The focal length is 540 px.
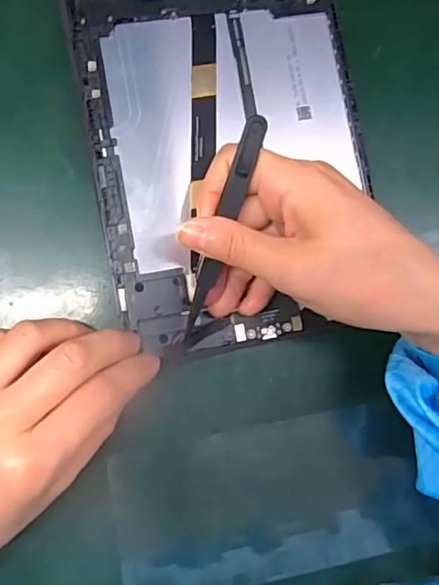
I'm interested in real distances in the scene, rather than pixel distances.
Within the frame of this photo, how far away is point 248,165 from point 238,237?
34 mm

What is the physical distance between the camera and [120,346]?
0.839 ft

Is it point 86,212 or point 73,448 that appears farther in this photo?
point 86,212

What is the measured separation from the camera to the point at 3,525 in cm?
23.2

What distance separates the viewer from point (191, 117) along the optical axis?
288mm

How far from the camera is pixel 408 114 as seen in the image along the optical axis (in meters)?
0.322

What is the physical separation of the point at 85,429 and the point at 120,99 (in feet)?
0.561

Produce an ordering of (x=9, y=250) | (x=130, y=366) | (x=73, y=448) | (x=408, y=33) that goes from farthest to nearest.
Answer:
(x=408, y=33), (x=9, y=250), (x=130, y=366), (x=73, y=448)

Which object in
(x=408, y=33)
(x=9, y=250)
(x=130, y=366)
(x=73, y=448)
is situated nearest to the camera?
(x=73, y=448)

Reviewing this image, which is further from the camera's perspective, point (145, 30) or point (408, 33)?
point (408, 33)

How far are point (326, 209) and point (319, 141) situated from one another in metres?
0.091

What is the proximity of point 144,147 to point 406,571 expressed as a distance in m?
0.278

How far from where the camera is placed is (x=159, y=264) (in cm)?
28.2

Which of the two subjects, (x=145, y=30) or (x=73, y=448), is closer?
(x=73, y=448)

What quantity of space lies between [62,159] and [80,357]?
0.121 m

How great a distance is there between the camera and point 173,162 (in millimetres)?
286

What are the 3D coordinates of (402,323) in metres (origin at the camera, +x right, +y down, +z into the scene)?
(0.078, 0.013, 0.236)

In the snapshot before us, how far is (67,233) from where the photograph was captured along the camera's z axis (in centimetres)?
29.0

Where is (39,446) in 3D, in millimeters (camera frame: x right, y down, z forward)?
(-74, 63, 220)

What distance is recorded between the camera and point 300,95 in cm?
30.1

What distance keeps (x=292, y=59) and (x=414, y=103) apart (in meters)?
0.081

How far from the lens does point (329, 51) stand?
1.000 feet

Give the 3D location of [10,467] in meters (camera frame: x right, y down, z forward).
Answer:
(-0.083, 0.070, 0.215)
